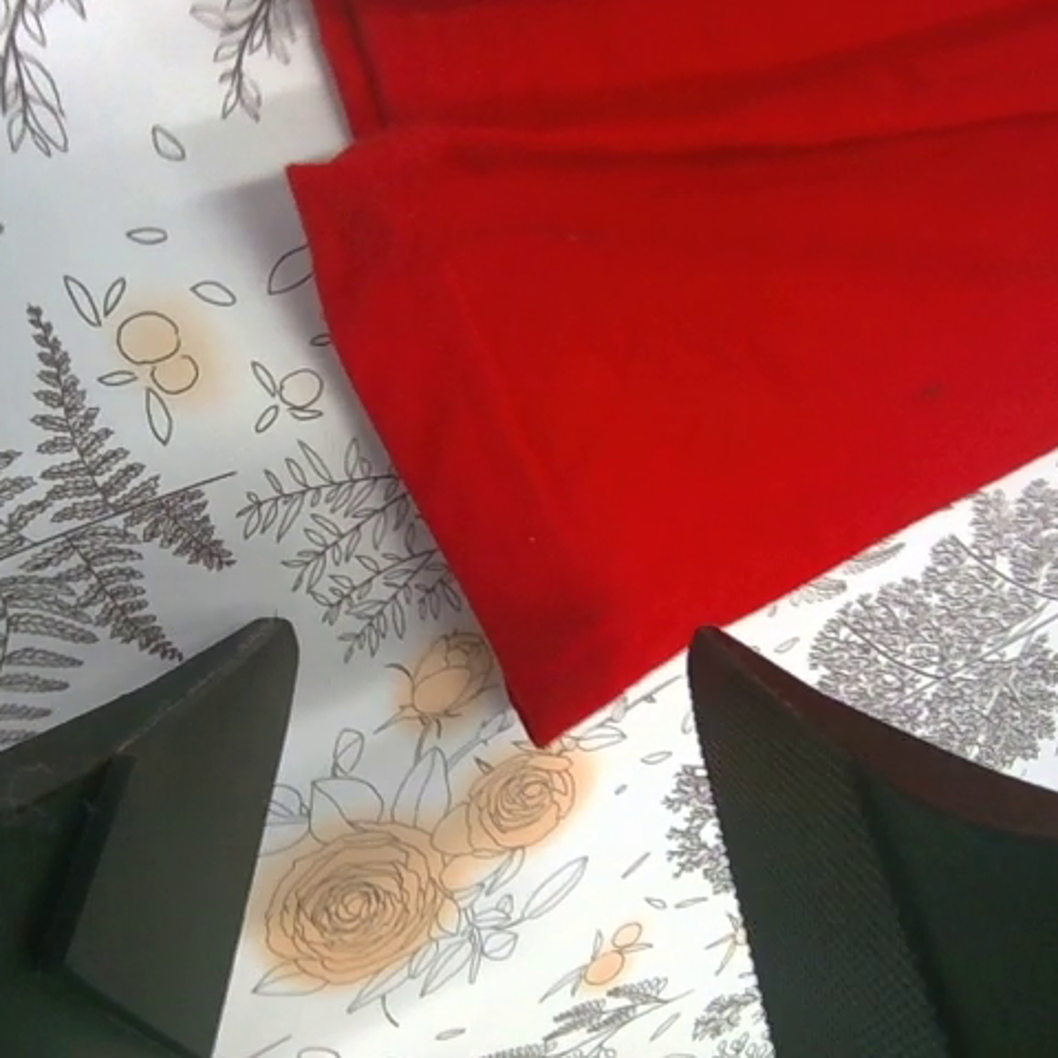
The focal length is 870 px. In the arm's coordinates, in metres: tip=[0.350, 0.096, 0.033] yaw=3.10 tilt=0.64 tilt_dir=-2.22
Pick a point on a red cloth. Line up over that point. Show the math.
Red cloth: at (702, 287)
Where the gripper would land: (445, 597)
Offset right in the image ~ 0.051 m
Offset up in the image ~ 0.056 m
Image right, in the arm's axes = (cos(yaw), sin(yaw)) = (cos(3.10), sin(3.10)) = (-0.999, 0.042)
Image up, in the arm's axes = (-sin(yaw), cos(yaw)) = (-0.042, -0.999)
Move = offset right * image right + offset up * image up = 0.051 * (-0.999, 0.042) + 0.056 * (-0.042, -0.999) = (-0.053, -0.054) m
New position = tip + move = (0.350, 0.096) + (-0.053, -0.054) = (0.297, 0.042) m
Length of the move = sqrt((-0.053)**2 + (-0.054)**2) = 0.076 m
Already lined up (within 0.02 m)? 0.076 >= 0.02, so no
